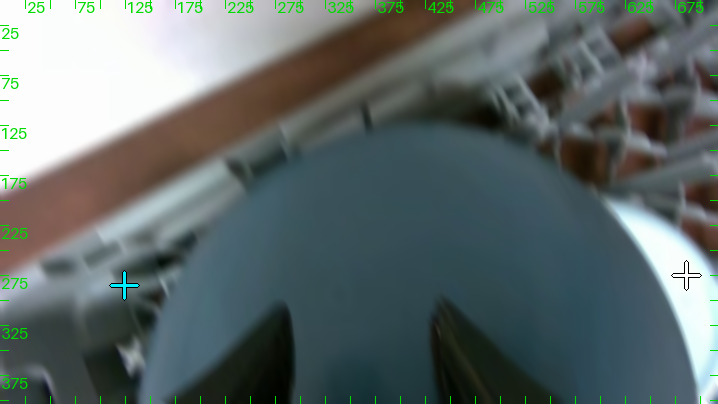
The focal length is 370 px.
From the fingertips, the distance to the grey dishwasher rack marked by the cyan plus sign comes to 7.3 inches.
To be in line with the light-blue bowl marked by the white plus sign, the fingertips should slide 5.3 inches to the right.
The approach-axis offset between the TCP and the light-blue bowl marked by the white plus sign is 2.0 inches.
